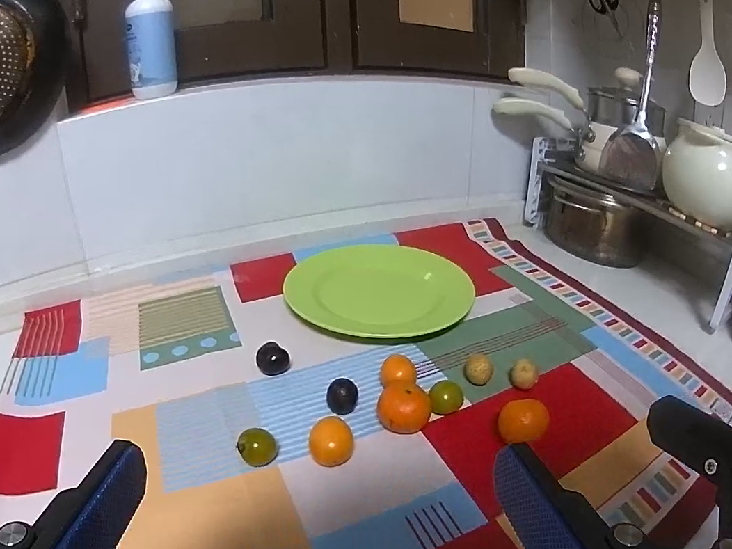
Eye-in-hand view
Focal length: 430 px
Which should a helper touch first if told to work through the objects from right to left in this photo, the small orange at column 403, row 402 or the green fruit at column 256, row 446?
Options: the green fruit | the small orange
the small orange
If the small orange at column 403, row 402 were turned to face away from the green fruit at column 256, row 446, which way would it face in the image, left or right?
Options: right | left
right
